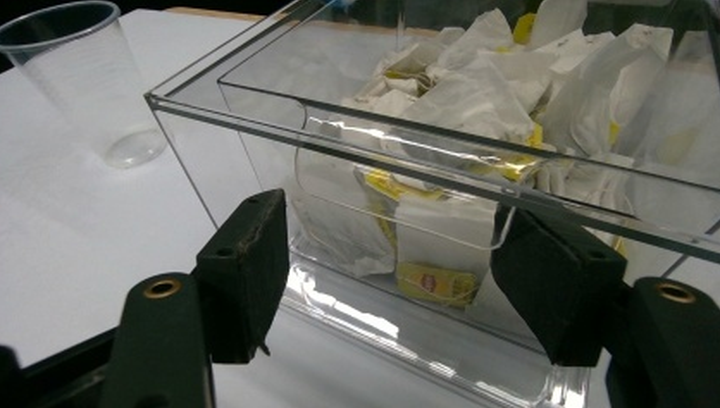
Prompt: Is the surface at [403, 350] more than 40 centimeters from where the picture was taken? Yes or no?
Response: No

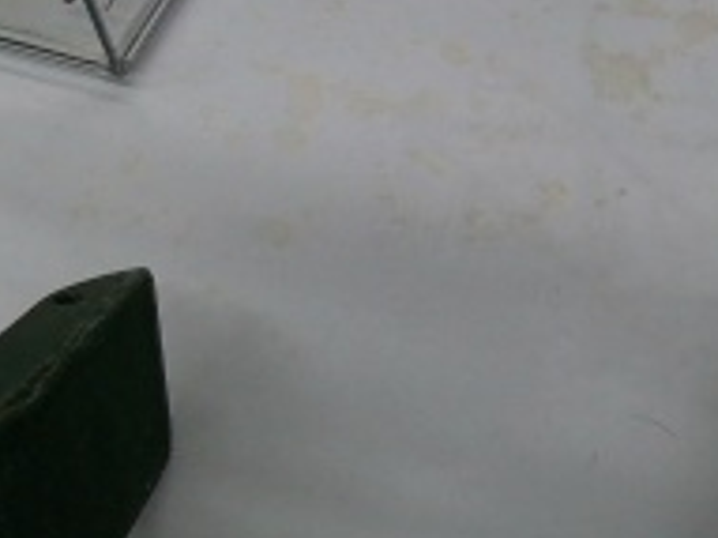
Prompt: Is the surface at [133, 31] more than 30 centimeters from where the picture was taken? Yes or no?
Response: No

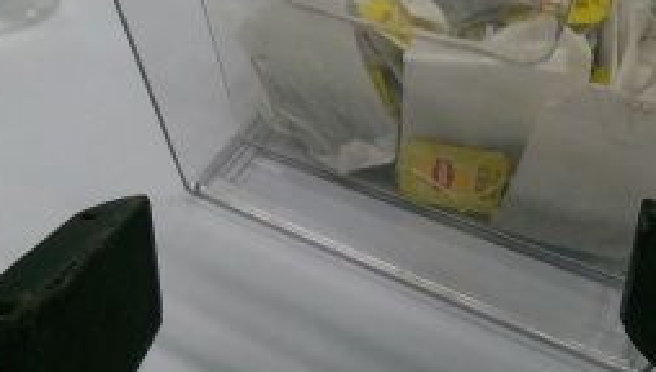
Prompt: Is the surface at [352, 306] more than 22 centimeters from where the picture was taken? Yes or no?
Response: No

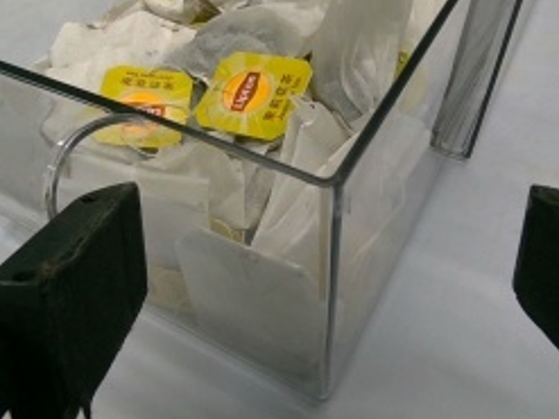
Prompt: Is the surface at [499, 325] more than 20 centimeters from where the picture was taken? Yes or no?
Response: No

